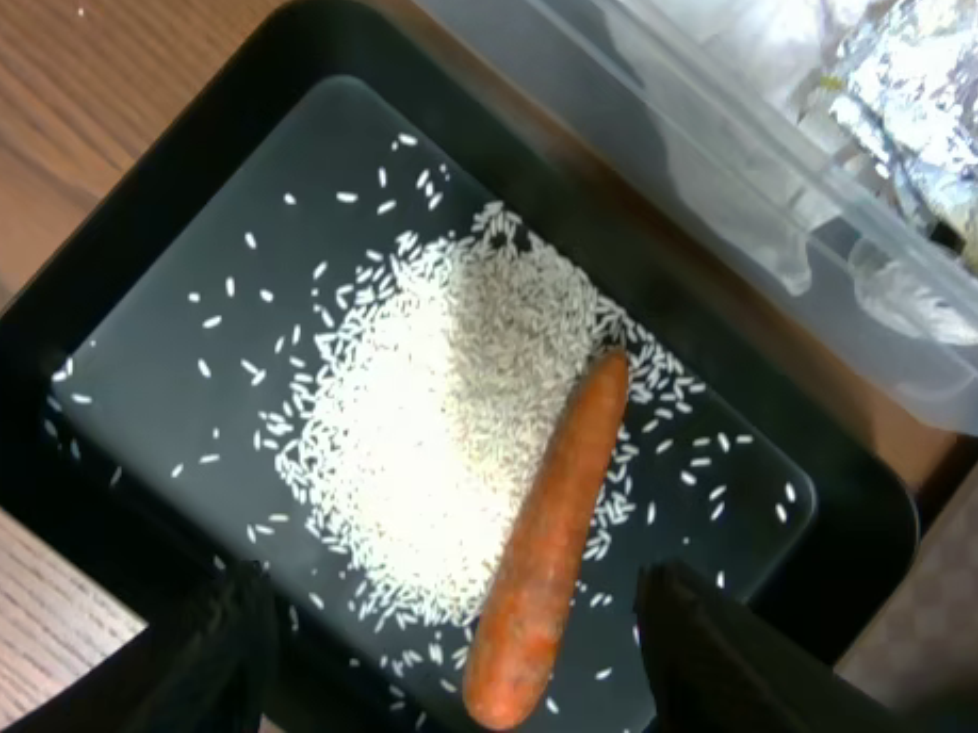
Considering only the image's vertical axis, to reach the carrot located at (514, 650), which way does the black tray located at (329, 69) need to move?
down
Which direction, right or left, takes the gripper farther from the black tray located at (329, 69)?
right
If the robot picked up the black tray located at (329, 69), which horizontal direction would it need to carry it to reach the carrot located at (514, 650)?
right
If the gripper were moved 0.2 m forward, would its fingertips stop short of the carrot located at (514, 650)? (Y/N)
N
